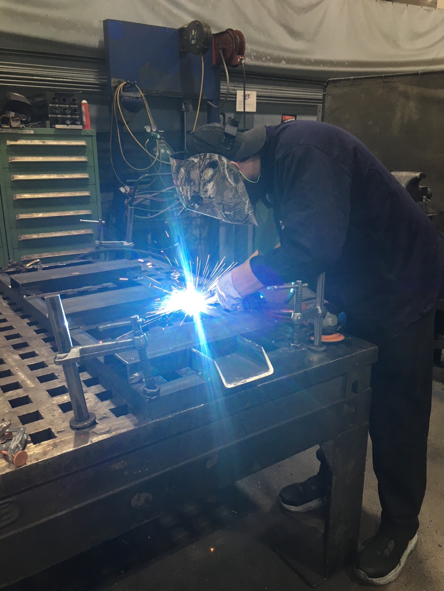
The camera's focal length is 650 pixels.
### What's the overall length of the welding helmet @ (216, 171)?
Around 0.30 m long.

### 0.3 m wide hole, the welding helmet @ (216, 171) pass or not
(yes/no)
yes

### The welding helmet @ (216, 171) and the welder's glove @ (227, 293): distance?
Somewhere around 0.36 m.

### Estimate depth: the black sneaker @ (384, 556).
Around 1.96 m.

